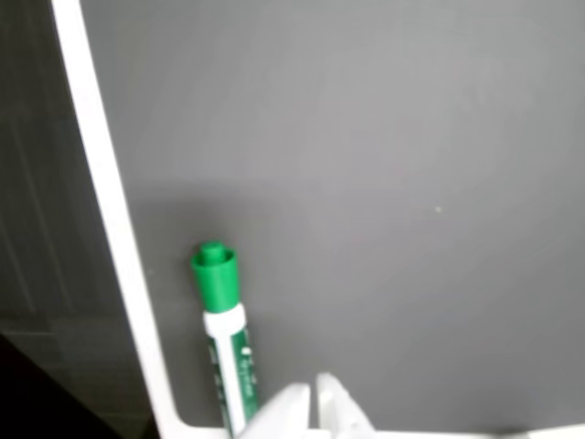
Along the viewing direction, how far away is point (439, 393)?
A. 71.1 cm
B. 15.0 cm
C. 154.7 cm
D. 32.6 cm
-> B
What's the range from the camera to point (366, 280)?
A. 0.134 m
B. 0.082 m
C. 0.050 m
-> A
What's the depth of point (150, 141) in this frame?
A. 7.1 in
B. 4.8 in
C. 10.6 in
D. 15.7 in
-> B
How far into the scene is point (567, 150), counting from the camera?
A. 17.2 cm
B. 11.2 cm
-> B
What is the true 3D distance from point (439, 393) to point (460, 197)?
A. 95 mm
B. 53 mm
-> A
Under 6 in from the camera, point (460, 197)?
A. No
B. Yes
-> B
